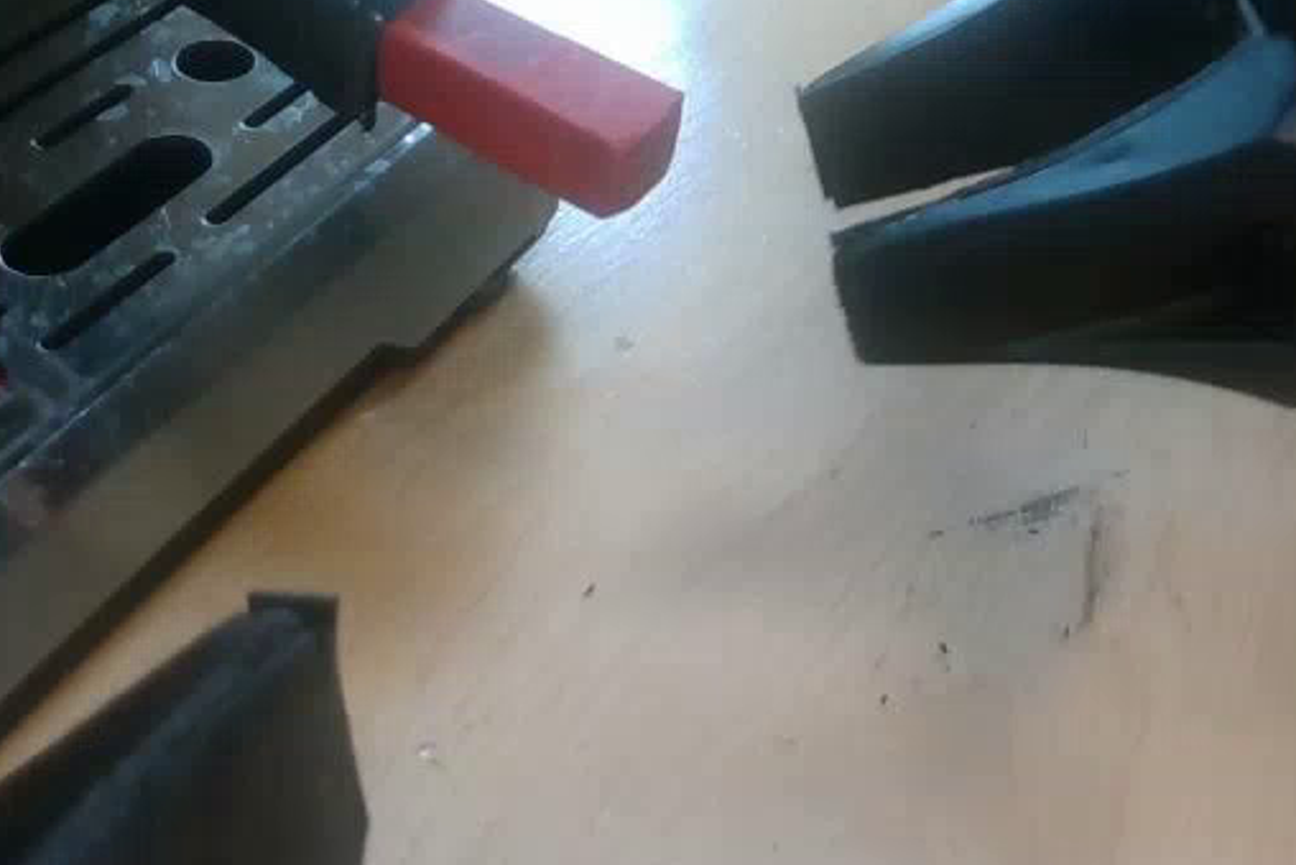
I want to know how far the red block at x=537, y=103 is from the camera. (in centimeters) 24.8 cm.
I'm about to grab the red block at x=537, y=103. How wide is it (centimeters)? 2.4 cm.
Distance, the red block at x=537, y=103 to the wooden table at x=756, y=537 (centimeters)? 16.6 cm.
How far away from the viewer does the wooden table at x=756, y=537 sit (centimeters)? 38.7 cm.
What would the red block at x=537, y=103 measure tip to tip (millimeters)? 51 mm.
